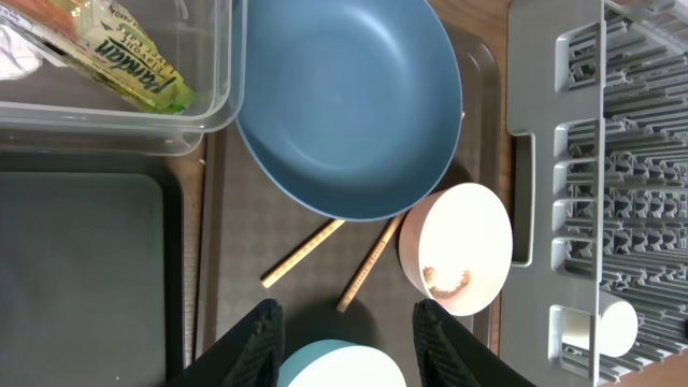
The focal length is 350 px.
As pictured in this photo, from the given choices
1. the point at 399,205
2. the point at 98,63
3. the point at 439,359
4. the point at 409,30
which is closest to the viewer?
the point at 439,359

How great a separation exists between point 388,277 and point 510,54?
0.303 m

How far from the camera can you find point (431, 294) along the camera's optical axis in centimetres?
32.8

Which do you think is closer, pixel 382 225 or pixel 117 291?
pixel 117 291

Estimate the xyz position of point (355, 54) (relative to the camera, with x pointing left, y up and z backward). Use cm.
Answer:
(-0.8, 12.4, -31.0)

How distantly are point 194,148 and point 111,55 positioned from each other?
0.239ft

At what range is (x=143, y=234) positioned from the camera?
0.232m

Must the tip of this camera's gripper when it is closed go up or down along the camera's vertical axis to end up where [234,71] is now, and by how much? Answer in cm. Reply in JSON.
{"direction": "up", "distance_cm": 9.0}

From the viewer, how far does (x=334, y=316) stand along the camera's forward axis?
0.993 ft

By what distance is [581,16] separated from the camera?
34.9 cm

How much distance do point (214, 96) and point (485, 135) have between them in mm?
319

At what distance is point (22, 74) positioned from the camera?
0.640 ft

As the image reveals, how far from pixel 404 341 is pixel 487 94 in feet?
0.925

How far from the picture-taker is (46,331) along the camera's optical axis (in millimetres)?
207

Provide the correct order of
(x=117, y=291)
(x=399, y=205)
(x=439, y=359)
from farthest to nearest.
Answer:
1. (x=399, y=205)
2. (x=117, y=291)
3. (x=439, y=359)

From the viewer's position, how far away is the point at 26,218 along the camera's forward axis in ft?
0.667

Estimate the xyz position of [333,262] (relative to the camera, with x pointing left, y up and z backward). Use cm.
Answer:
(1.1, -5.9, -30.3)

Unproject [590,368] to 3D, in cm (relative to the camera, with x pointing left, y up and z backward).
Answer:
(-23.5, -16.7, -33.2)

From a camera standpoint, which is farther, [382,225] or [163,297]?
[382,225]

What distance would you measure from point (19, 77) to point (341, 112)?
210 millimetres

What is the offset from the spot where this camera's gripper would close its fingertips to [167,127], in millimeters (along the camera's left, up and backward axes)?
(78, 63, -58)

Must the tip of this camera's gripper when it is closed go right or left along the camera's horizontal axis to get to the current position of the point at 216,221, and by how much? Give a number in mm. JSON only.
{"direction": "left", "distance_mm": 94}

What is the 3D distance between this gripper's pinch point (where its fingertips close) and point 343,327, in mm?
227

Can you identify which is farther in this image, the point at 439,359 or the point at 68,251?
the point at 68,251

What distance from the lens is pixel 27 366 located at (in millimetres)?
203

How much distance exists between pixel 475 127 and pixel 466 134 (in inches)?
0.72

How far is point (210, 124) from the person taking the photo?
158mm
